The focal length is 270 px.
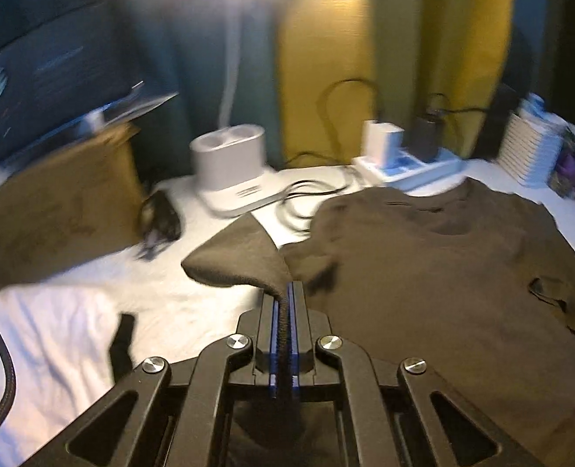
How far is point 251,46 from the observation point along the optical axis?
9.66 inches

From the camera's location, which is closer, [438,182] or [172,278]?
[172,278]

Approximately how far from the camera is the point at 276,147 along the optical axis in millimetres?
370

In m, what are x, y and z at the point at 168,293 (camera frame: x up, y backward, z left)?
(-0.056, -0.228, 0.110)

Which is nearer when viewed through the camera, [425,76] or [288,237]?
[288,237]

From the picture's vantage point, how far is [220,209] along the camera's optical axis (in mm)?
304

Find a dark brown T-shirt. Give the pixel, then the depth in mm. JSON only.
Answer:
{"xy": [453, 277], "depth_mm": 225}

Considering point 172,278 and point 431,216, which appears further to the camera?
point 431,216

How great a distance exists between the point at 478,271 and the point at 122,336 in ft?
1.121

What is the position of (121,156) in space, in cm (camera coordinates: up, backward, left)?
(7.1, -21.0, 15.6)

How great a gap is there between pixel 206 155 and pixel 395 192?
0.238m

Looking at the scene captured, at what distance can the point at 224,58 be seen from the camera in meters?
0.251

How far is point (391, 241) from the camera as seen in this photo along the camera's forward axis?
26.3 cm

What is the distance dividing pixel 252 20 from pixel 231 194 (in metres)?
0.211

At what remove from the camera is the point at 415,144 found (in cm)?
35.3

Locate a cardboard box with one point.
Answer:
[45, 211]

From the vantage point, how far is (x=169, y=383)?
6.3 centimetres

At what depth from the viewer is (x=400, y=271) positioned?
234 millimetres

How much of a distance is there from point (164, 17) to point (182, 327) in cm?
31.8
